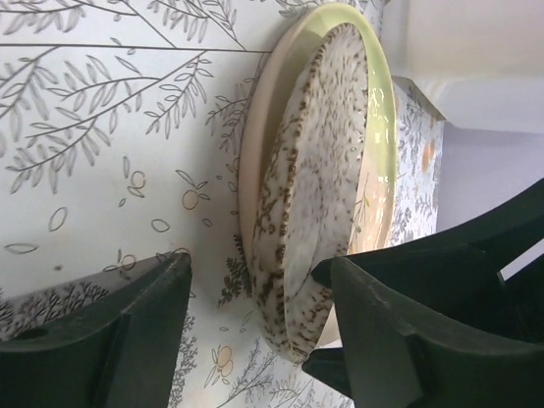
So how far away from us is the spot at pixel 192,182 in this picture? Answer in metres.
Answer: 0.153
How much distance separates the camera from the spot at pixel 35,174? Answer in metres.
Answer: 0.102
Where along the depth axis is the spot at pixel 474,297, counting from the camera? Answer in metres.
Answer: 0.197
